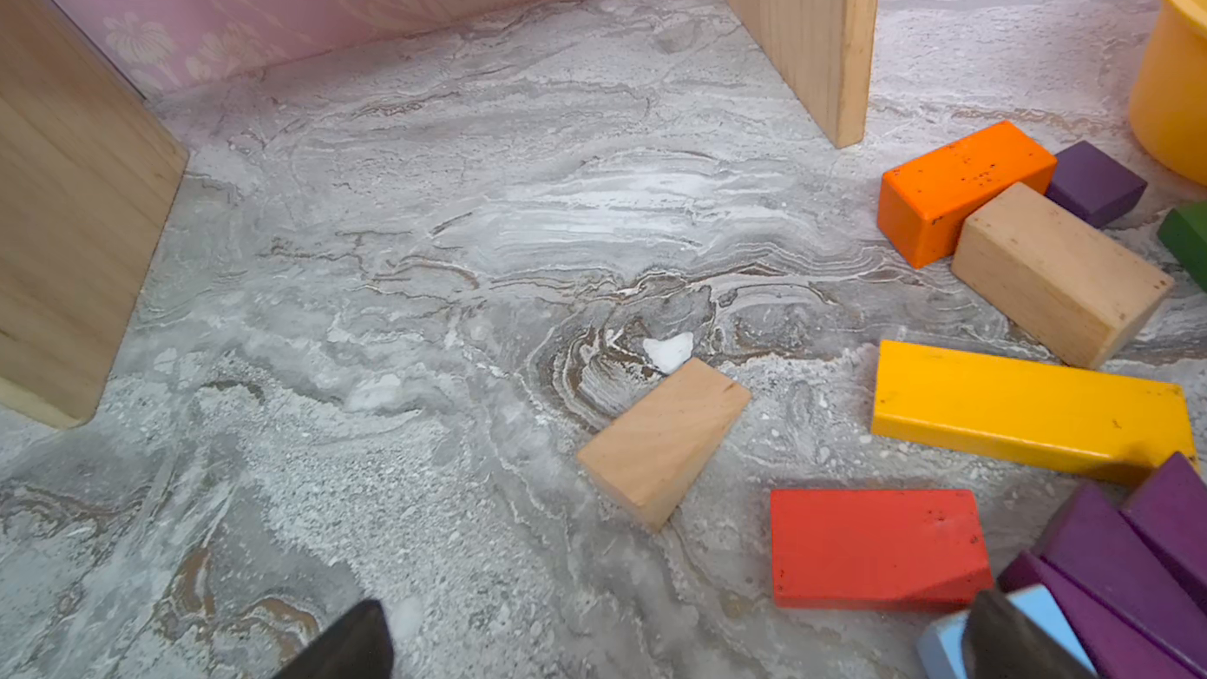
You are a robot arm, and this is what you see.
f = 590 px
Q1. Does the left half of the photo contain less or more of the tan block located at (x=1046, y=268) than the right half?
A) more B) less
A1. B

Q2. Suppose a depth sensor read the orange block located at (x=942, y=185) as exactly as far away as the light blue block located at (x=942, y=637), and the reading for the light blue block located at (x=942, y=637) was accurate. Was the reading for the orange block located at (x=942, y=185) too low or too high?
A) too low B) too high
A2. A

